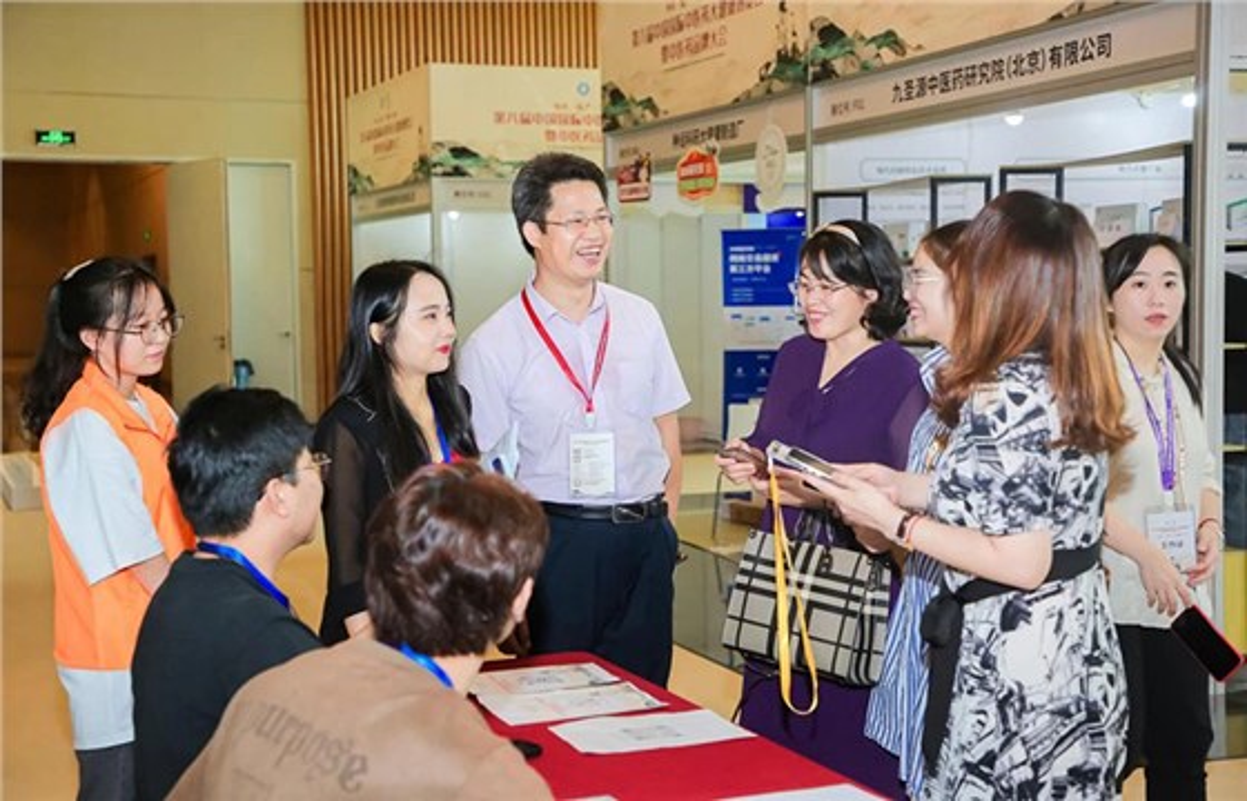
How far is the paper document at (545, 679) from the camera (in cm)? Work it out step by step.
Opposite edges: (471, 685), (614, 673)
Physical span: about 27.1 cm
Span in pixels = sqrt((614 - 471)^2 + (685 - 673)^2) = 144 px
Focal length: about 1460 px
Depth = focal length * physical span / span in pixels = 1460 * 27.1 / 144 = 274.8 cm
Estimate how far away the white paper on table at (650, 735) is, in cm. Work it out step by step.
Opposite edges: (561, 739), (736, 725)
Physical span: about 28.7 cm
Span in pixels = sqrt((736 - 561)^2 + (739 - 725)^2) = 176 px
Depth = focal length * physical span / span in pixels = 1460 * 28.7 / 176 = 238.1 cm
